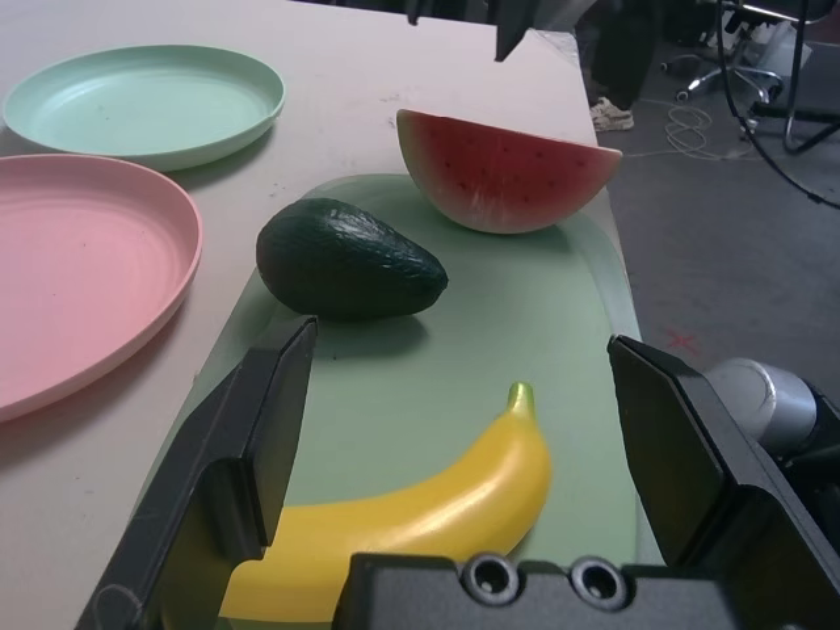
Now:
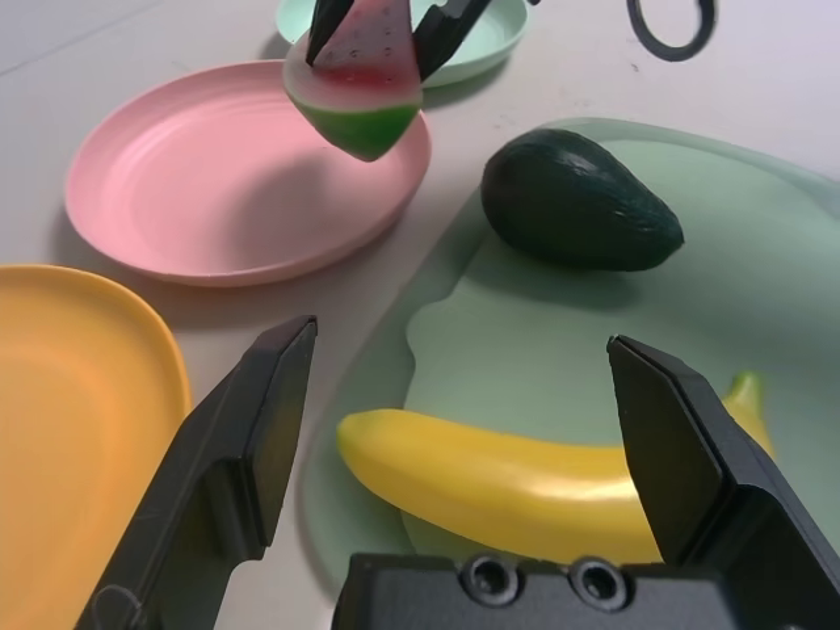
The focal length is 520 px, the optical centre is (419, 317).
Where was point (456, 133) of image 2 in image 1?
[231, 207]
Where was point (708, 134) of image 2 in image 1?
hidden
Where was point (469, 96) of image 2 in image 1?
[239, 168]
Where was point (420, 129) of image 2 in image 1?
[190, 210]
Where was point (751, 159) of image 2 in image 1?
hidden
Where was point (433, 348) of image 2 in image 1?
hidden
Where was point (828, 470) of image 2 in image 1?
[596, 449]
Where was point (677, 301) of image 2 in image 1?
[459, 331]
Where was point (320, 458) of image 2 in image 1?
hidden
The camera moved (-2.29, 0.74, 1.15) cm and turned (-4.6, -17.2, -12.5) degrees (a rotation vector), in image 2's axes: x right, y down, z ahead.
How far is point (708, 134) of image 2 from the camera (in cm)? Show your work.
Match in image 1: hidden, so can't triangulate
Depth ≈ 34.1 cm
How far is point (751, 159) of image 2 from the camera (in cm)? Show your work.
Match in image 1: hidden, so can't triangulate
Depth ≈ 32.3 cm
